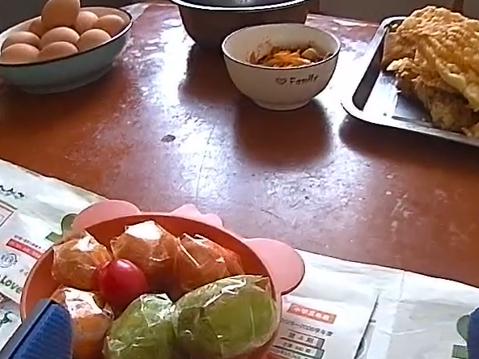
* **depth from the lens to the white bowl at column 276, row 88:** 45.1 cm
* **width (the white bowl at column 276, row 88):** 10.2 cm
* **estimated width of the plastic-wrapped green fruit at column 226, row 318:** 5.3 cm
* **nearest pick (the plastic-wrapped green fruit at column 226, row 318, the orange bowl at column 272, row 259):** The plastic-wrapped green fruit
